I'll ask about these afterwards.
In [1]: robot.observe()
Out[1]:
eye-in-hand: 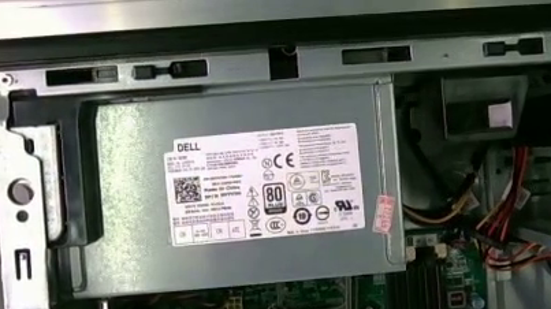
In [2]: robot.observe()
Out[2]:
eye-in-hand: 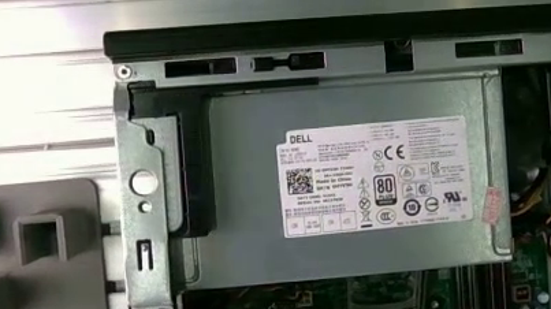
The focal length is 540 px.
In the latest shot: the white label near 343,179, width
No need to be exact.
42 mm
